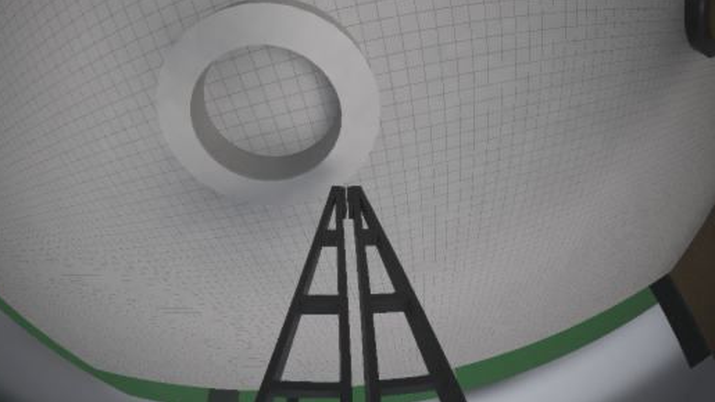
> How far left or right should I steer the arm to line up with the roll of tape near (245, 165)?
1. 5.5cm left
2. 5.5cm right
1. 5.5cm left
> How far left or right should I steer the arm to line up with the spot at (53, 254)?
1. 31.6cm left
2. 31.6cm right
1. 31.6cm left
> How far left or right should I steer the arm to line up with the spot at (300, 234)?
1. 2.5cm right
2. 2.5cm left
2. 2.5cm left
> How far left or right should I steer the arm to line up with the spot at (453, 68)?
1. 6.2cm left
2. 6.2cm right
2. 6.2cm right
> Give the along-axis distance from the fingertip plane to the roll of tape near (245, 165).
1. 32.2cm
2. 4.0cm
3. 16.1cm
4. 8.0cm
2. 4.0cm
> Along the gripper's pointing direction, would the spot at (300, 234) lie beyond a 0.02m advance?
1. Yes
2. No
1. Yes
